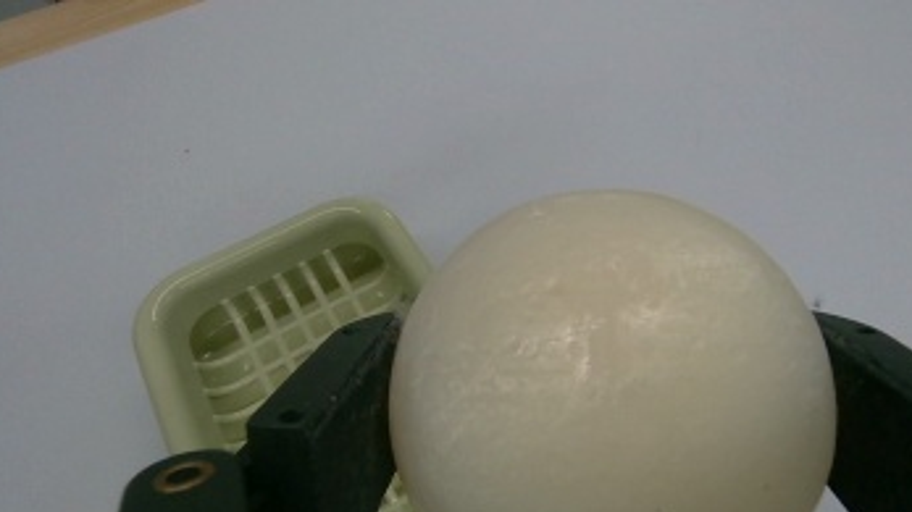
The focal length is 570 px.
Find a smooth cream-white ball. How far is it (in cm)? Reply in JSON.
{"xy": [613, 405], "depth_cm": 7.1}
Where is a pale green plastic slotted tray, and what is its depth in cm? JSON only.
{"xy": [245, 308], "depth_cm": 18.5}
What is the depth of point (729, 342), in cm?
7.4
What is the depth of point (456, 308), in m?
0.08
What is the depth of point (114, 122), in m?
0.24
